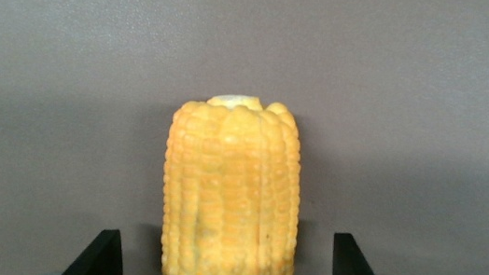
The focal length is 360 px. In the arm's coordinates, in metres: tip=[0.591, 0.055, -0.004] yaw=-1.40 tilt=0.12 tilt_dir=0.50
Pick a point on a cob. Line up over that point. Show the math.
Cob: pixel (231, 202)
Spot straight below the gripper: (230, 240)
Error right in the picture ≈ 0.005 m
Error up in the picture ≈ 0.029 m
Picture right, in the arm's axes = (cos(yaw), sin(yaw)) = (cos(-1.40), sin(-1.40)) = (0.170, -0.985)
Picture up, in the arm's axes = (-sin(yaw), cos(yaw)) = (0.985, 0.170)
Move = error right × picture right + error up × picture up = 0.005 × (0.170, -0.985) + 0.029 × (0.985, 0.170) = (0.029, 0.000) m
New position = tip + move = (0.591, 0.055) + (0.029, 0.000) = (0.620, 0.055) m
Distance to move = √(0.029² + 0.000²) = 0.029 m
Lined up before the move (within 0.02 m)? 0.029 ≥ 0.02, so no
